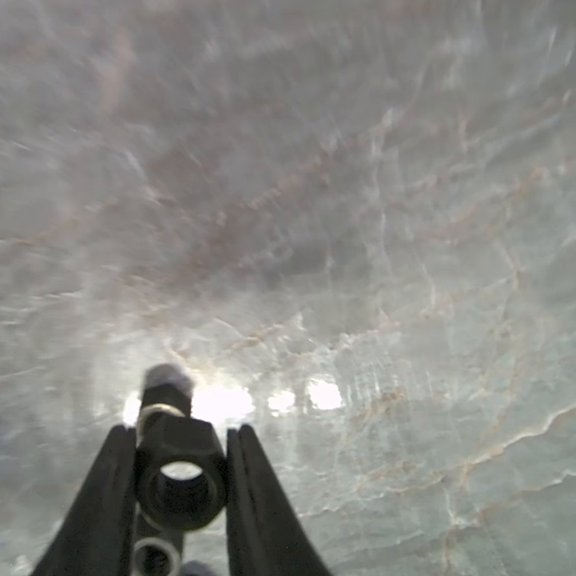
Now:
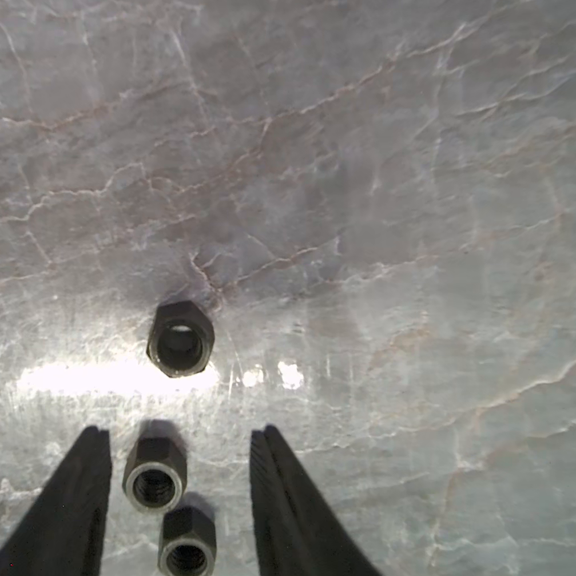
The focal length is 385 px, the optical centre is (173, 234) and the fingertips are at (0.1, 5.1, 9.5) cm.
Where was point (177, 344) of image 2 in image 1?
[162, 422]
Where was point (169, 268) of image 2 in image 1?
[148, 354]
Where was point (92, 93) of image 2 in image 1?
[63, 209]
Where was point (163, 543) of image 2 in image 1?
out of view
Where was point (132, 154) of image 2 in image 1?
[104, 258]
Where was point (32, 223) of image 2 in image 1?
[24, 325]
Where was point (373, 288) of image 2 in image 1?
[341, 357]
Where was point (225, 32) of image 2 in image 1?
[173, 145]
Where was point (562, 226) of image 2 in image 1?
[520, 283]
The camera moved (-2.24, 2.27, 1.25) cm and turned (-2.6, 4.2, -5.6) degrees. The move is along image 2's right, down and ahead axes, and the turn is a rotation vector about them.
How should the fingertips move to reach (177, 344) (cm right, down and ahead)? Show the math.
Match in image 1: (162, 422)
Lens distortion: small
With the camera's turn undone = (162, 422) rotated by (2.6, -4.2, 5.6) degrees = (117, 399)
Parallax in x = 117 - 177 = -60 px
Pixels from centre = 117 - 173 = -56 px
Depth = (focal length * move right - pixels from centre * move ahead) / parallax = (385 * (-2.24) - (-56) * 1.25) / (-60) = (-862.4 - (-70)) / (-60) = -792.4 / (-60) = 13.2 cm
Right of the camera ~ 0.1 cm
Down from the camera ~ 3.5 cm
From the fingertips = (right, down, depth) - fingertips = (0.1, 3.5, 13.2) - (0.1, 5.1, 9.5) = (0.0, -1.6, 3.7) cm
Between the fingers? no
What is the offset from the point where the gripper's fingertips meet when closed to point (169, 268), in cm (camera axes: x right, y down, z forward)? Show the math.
Match in image 1: (148, 354)
Lens distortion: small, but non-square pixels can throw off triangulation
Depth by eye ~ 13.0 cm
Right of the camera = (x - centre x) * depth / focal length = (169 - 173) * 13.0 / 385 = -0.1 cm
Down from the camera = (y - centre y) * depth / focal length = (268 - 234) * 13.0 / 385 = 1.1 cm
From the fingertips = (right, down, depth) - fingertips = (-0.1, 1.1, 13.0) - (0.1, 5.1, 9.5) = (-0.2, -4.0, 3.5) cm
Between the fingers? no
